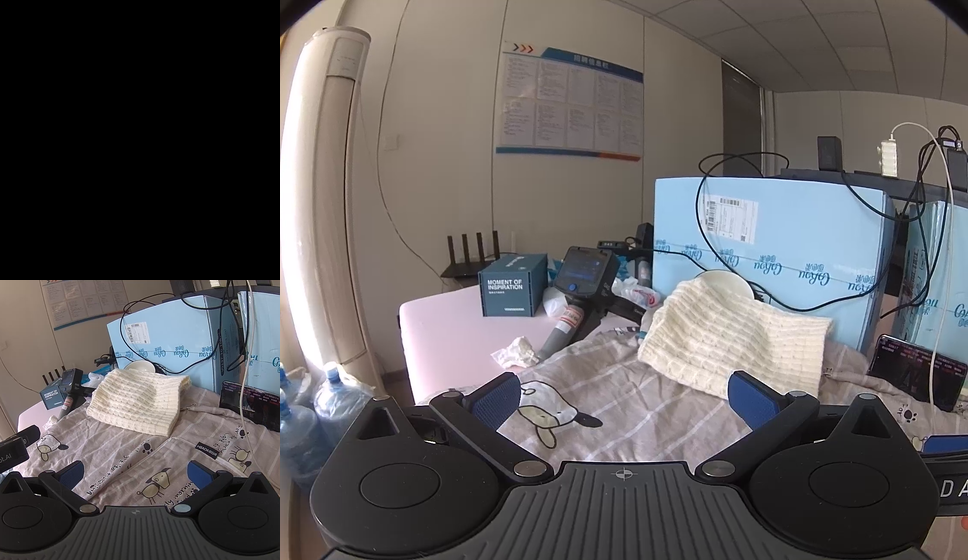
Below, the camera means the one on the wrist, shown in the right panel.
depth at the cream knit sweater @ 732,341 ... 0.38 m
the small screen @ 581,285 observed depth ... 0.45 m
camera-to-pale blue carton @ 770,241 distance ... 0.48 m
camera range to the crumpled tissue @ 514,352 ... 0.44 m
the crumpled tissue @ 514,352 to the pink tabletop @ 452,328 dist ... 0.20 m
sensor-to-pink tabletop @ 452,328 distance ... 0.55 m
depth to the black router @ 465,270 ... 1.48 m
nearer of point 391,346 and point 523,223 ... Point 391,346
